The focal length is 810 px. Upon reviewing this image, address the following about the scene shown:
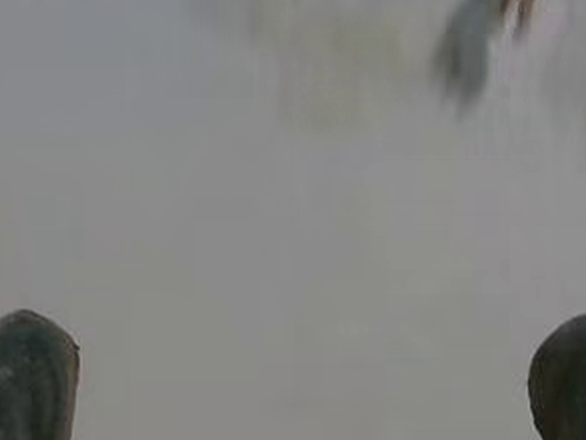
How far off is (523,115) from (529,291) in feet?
0.208

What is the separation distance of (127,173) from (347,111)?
0.107 m

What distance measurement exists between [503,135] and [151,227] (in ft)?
0.517

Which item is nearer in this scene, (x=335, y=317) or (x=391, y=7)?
(x=391, y=7)

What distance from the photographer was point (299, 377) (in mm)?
352

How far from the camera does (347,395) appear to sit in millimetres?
343

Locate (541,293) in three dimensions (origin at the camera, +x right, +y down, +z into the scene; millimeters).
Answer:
(88, 26, 292)

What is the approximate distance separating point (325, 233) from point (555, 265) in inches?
3.43

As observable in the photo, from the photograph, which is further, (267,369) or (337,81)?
(267,369)

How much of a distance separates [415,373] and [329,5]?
14.5cm

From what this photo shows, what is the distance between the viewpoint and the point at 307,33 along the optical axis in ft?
0.968

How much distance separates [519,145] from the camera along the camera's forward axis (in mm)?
277

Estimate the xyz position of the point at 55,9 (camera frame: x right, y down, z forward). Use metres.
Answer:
(-0.098, -0.086, 0.336)

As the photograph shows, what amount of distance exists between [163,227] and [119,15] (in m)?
0.089

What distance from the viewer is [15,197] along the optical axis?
1.267ft

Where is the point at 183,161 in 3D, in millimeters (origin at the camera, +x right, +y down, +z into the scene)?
(-46, -24, 337)

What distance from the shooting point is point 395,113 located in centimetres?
29.2

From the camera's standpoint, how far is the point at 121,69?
1.094 feet

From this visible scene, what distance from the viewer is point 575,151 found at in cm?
27.0

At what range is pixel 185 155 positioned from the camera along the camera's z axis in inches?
13.22
